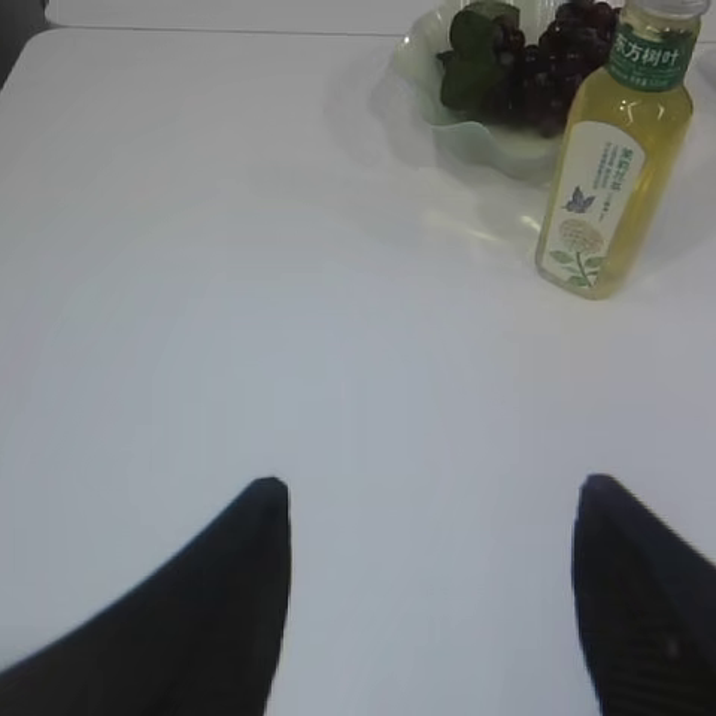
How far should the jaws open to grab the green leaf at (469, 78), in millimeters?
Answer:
45
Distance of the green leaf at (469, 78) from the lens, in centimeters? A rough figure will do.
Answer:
54
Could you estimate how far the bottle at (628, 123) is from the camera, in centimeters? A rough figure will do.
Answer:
37
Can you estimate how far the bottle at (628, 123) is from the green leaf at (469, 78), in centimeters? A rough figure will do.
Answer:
20
